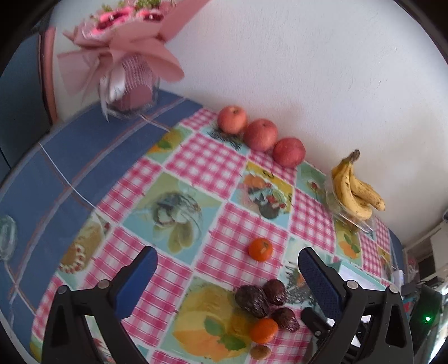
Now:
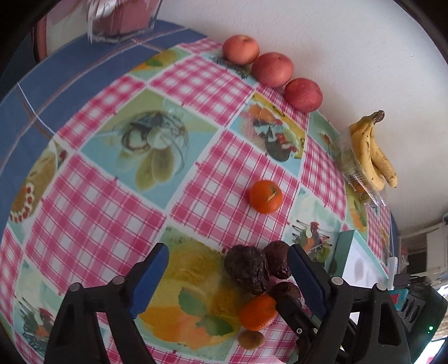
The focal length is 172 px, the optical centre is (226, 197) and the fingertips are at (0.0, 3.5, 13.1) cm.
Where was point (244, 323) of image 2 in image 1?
[253, 339]
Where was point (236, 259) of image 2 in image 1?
[242, 294]
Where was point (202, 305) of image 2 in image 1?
[221, 328]
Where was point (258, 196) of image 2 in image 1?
[255, 250]
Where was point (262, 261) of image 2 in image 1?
[261, 294]
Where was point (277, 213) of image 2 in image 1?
[272, 259]
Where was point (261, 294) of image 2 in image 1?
[264, 317]
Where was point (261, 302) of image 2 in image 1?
[265, 323]
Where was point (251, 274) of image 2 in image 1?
[253, 303]
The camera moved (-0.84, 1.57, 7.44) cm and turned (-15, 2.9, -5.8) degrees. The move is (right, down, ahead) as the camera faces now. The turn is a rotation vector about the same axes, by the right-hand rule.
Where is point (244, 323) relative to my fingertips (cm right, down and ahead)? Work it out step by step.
In image 1: (253, 339)
Lens distortion: too large to triangulate
Depth by eye: about 12.0 cm
Right of the camera: about 1.5 cm
Down from the camera: about 11.0 cm
Offset = (right, down, depth) - fingertips = (1.5, 11.0, 12.0) - (0.0, 3.5, 13.1) = (1.5, 7.5, -1.1) cm
Would the fingertips close on that exact spot? no
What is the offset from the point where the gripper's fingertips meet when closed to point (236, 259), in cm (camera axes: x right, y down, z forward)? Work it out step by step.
In image 1: (242, 294)
Lens distortion: too large to triangulate
Depth by eye: about 13.4 cm
Right of the camera: about 0.8 cm
Down from the camera: about 5.1 cm
Offset = (right, down, depth) - fingertips = (0.8, 5.1, 13.4) - (0.0, 3.5, 13.1) = (0.8, 1.6, 0.3) cm
Would the fingertips close on that exact spot? maybe
